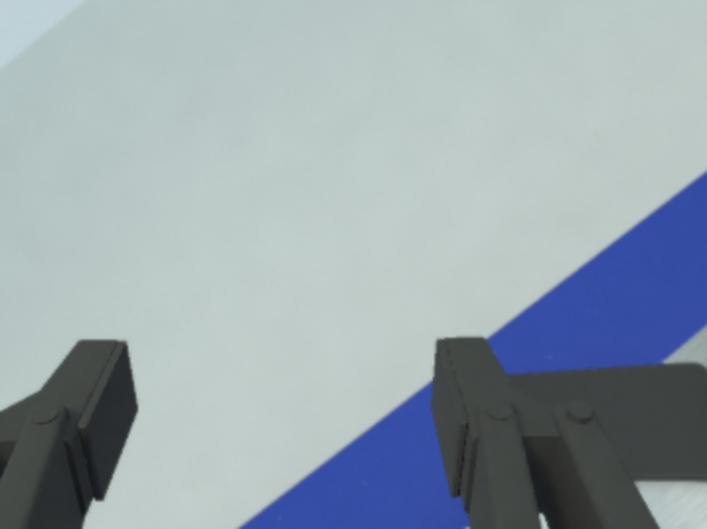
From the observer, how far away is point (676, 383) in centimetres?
39.5

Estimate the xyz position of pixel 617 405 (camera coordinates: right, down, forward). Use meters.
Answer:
(0.164, 0.087, 0.404)

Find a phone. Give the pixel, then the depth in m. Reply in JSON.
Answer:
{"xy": [646, 415], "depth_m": 0.393}

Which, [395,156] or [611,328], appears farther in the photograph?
[395,156]

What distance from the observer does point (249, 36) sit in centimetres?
255.0

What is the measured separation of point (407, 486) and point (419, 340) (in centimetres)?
90.9

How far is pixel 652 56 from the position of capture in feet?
4.869

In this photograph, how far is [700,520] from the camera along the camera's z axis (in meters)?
0.360

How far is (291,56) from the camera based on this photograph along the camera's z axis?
229.3 centimetres

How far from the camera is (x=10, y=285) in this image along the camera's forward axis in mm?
2318

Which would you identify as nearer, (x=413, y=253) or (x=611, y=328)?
(x=611, y=328)

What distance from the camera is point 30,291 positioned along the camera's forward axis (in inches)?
87.63

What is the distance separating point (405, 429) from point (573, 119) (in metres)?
1.218

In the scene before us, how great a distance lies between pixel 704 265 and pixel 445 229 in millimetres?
1053

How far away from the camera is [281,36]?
7.933 ft

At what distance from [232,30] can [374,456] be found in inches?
99.89

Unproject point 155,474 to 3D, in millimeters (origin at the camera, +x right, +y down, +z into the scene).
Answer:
(-465, 490, 1489)
